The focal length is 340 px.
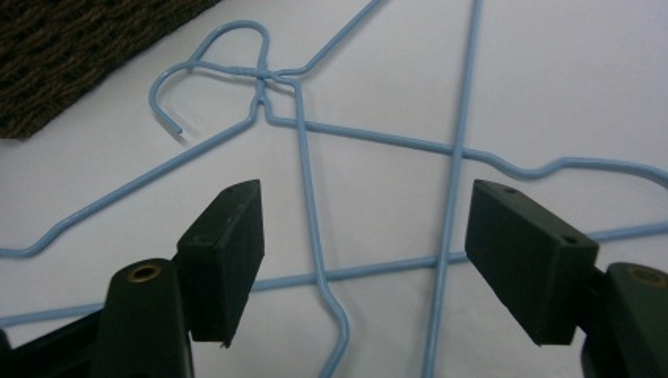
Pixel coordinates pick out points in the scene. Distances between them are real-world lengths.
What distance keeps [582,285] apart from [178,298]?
7.8 centimetres

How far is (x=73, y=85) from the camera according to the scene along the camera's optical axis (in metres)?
0.234

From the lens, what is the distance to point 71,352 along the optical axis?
6.2cm

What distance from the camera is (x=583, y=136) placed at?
177 millimetres

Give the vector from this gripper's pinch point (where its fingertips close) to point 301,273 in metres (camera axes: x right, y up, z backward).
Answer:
(-0.024, -0.035, -0.054)

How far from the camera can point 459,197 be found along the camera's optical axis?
173 millimetres

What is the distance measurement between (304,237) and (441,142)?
0.090m

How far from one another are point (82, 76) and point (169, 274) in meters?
0.240

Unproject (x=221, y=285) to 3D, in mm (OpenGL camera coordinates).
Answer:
(-23, -20, -71)

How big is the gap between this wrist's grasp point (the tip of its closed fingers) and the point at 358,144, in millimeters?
88

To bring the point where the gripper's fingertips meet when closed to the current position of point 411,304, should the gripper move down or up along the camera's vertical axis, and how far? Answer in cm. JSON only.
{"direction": "down", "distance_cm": 4.5}

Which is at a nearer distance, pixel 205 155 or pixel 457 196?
pixel 457 196

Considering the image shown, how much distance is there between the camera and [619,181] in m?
0.164

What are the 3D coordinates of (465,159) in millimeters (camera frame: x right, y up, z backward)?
(70, 15, -181)

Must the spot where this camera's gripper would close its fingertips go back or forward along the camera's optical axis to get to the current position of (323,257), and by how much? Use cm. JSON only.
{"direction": "forward", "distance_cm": 5.6}

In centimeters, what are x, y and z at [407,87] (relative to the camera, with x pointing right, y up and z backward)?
(4.5, 6.1, -20.8)

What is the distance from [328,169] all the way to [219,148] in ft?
0.228

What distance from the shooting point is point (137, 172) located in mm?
208

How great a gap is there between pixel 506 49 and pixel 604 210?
0.110m

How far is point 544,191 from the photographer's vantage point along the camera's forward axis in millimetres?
167

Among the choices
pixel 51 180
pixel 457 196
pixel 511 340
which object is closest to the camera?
pixel 511 340

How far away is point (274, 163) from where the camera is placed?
0.197 m

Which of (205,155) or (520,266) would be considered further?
(205,155)

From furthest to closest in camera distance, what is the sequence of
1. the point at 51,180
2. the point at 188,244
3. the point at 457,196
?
the point at 51,180 → the point at 457,196 → the point at 188,244

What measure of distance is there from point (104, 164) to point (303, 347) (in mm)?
169

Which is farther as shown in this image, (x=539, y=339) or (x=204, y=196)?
(x=204, y=196)

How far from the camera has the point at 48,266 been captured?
0.614 feet
